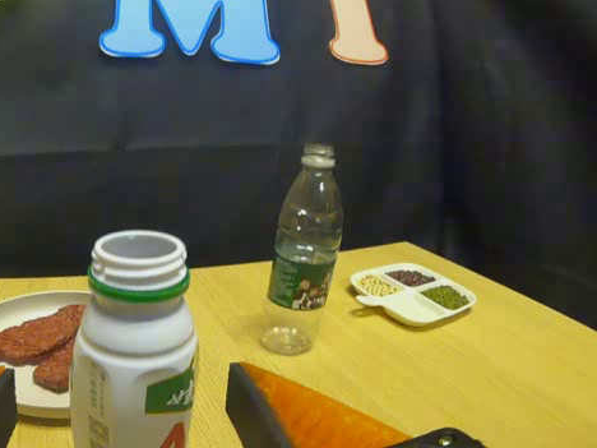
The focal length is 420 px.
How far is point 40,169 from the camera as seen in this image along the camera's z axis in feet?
1.594

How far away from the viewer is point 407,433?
29.7 cm

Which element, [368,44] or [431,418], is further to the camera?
[368,44]

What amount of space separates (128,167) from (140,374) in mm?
509

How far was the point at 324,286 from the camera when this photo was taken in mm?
385

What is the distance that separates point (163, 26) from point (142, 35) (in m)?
0.043

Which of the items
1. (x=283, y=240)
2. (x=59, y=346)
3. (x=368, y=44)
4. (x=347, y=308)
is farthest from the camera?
(x=368, y=44)

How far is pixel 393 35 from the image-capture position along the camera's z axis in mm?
895

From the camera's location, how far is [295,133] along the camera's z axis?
0.759 metres

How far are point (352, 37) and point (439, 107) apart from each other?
335 mm

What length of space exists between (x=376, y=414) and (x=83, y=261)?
0.475 metres

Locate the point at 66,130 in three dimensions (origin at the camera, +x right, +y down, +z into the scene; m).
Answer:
(-0.313, -0.152, 0.500)

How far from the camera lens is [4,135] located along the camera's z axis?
1.451 ft

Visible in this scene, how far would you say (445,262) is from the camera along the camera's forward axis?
2.297ft

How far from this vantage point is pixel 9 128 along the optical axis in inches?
17.51

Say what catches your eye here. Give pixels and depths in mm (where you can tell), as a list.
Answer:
- wooden bench [500,384]
- bottle [133,372]: 127 mm

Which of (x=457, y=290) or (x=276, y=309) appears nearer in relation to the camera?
(x=276, y=309)

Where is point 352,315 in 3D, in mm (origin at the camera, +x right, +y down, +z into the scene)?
(70, 122, 488)
